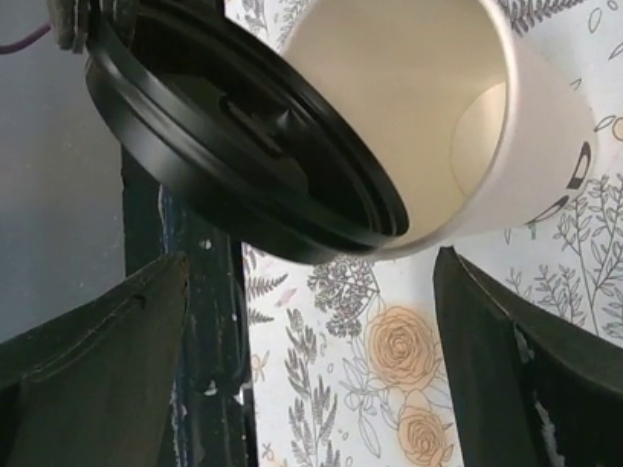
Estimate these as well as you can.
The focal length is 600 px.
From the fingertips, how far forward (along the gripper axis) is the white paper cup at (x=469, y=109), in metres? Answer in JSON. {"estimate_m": 0.120}
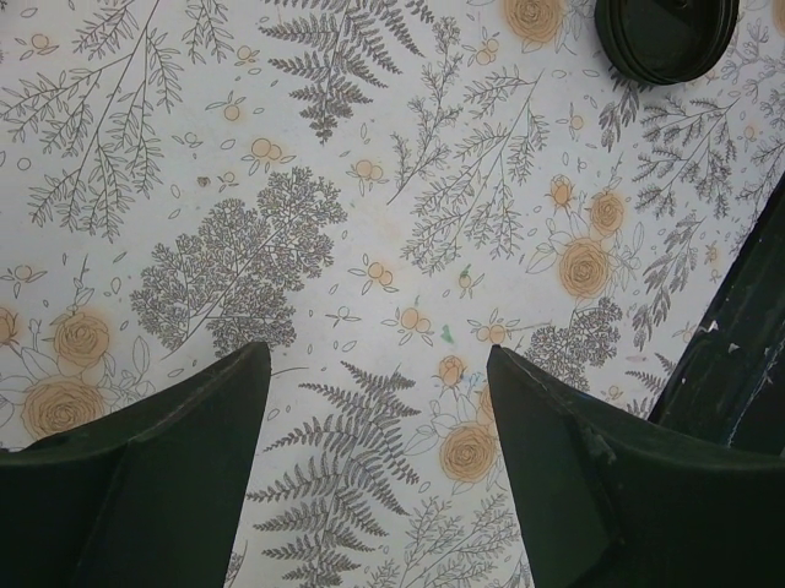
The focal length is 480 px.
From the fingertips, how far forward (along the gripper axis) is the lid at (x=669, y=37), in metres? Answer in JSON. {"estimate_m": 0.253}
